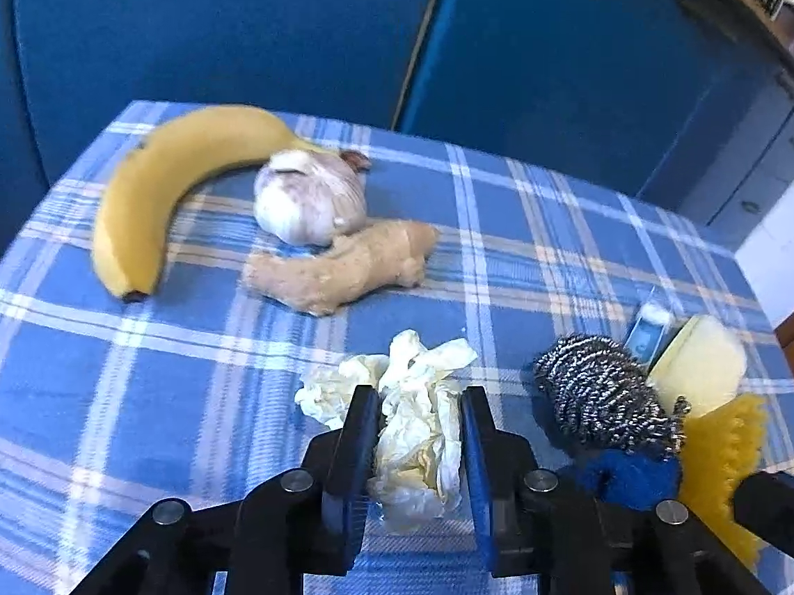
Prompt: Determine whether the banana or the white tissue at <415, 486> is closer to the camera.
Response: the white tissue

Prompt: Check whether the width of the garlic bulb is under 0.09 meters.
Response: yep

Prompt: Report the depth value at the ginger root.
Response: 0.187 meters

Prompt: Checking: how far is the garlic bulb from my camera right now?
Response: 0.184 meters

